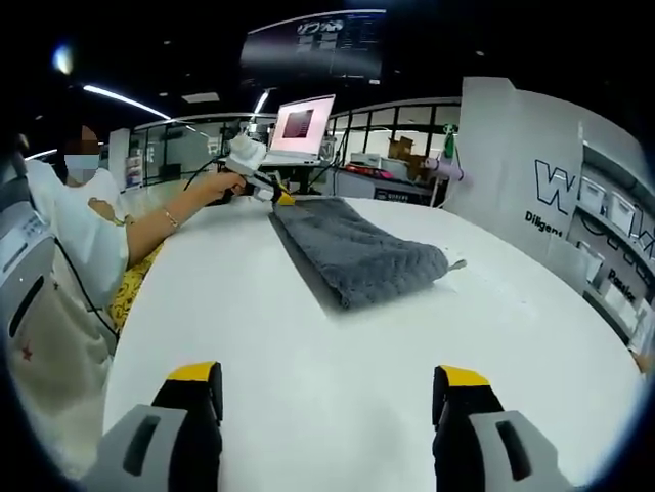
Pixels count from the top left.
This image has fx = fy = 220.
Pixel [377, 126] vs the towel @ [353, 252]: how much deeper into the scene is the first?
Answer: Along the depth axis, pixel [377, 126] lies beyond the towel @ [353, 252] by 400.4 cm.
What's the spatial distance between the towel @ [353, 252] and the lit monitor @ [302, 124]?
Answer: The towel @ [353, 252] and the lit monitor @ [302, 124] sit about 62.6 cm from each other.
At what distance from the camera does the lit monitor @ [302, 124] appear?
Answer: Measured from the camera, the lit monitor @ [302, 124] is 65.8 cm away.
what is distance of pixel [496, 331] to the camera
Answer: In camera coordinates, pixel [496, 331] has a depth of 22.0 cm.
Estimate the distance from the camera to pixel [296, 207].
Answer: By my estimate, pixel [296, 207] is 45.2 cm from the camera.
